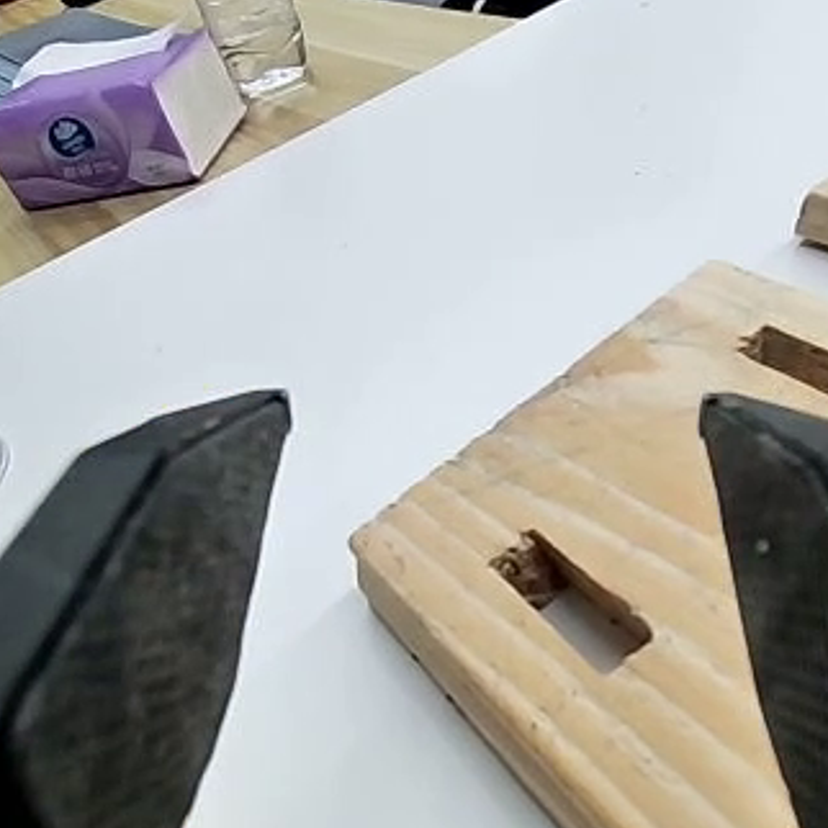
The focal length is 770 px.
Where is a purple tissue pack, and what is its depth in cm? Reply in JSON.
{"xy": [109, 119], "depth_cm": 43.2}
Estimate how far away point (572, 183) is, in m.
0.35
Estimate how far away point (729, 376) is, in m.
0.21
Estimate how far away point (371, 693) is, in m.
0.18
